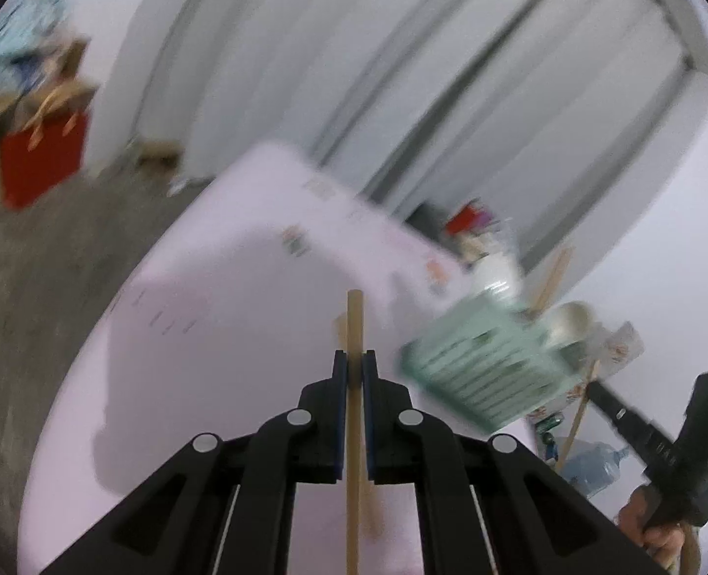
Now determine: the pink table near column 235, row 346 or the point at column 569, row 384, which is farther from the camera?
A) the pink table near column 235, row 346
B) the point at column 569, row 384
B

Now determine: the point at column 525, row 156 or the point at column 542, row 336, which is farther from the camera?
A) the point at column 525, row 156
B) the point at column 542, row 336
A

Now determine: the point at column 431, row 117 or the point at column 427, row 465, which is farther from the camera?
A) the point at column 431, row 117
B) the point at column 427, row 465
A

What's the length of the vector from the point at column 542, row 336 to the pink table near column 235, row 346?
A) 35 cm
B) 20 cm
A

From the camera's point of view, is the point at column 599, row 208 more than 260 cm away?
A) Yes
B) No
B

